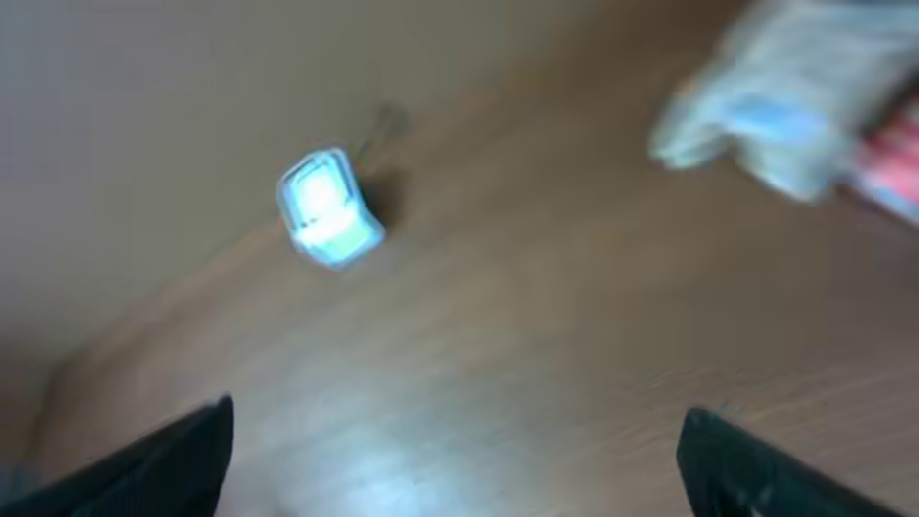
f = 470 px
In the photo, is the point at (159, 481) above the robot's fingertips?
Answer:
No.
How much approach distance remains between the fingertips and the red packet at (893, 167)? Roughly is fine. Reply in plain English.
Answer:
Moving straight along its axis, the tool tip reaches the level of the red packet at (893, 167) after 26 cm.
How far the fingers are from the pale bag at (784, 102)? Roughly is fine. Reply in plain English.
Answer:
Measured at the fingertips, my distance to the pale bag at (784, 102) is 41 cm.
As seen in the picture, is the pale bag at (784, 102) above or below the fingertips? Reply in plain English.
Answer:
The pale bag at (784, 102) appears above the fingertips in the picture.
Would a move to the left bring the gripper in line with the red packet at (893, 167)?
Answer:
no
